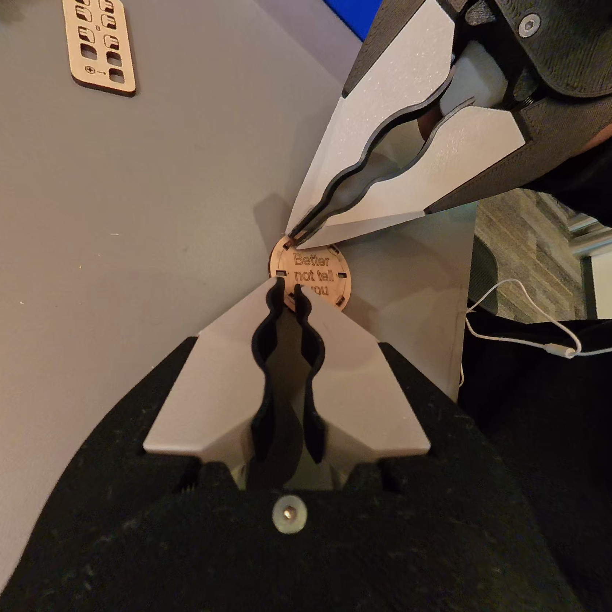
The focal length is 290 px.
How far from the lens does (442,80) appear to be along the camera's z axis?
0.377 ft

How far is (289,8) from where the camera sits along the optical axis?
8.66 inches

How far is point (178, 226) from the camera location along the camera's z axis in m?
0.137

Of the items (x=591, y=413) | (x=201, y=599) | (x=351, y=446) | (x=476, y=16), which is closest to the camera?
(x=201, y=599)

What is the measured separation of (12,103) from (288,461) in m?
0.189

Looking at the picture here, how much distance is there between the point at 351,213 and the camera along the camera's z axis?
0.138 m

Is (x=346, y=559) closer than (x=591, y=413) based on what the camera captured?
Yes

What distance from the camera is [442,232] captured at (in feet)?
0.818

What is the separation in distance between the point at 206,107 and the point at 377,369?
16.6 centimetres

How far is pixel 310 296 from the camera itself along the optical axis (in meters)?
0.121

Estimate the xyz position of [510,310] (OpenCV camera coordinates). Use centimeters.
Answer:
(120.5, 3.3, 177.7)

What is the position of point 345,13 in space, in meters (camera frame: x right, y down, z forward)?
(0.031, -0.235, 0.246)

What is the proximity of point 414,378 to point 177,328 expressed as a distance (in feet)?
0.317

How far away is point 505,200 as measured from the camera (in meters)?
2.097

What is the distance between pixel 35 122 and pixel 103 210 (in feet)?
0.138

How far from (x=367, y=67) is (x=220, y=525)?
0.505 feet

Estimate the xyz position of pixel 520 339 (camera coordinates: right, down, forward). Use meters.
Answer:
(0.154, 0.024, 0.216)

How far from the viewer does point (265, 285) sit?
0.129 metres

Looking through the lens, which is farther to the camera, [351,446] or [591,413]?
[591,413]

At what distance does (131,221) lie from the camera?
127mm

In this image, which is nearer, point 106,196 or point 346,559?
point 346,559

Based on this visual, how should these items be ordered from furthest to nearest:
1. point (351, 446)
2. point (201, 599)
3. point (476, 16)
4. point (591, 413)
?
point (591, 413) → point (476, 16) → point (351, 446) → point (201, 599)

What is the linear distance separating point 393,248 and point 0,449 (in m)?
0.219
